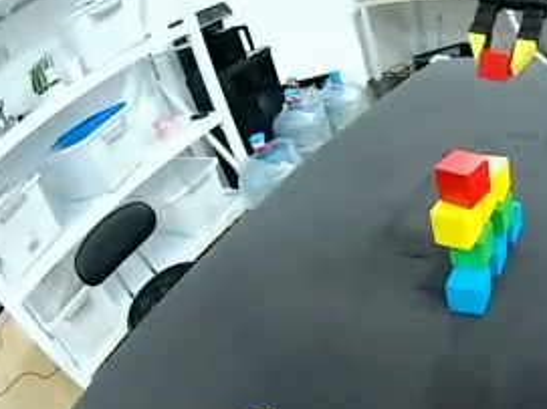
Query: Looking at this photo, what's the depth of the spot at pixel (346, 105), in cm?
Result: ~207.1 cm
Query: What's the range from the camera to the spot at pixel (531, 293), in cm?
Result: ~30.1 cm
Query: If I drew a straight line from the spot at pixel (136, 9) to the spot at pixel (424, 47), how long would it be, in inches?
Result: ~105.4 in
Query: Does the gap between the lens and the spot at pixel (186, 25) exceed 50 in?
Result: yep
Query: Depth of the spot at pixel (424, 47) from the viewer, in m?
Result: ~3.363 m
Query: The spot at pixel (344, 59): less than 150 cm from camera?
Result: nope
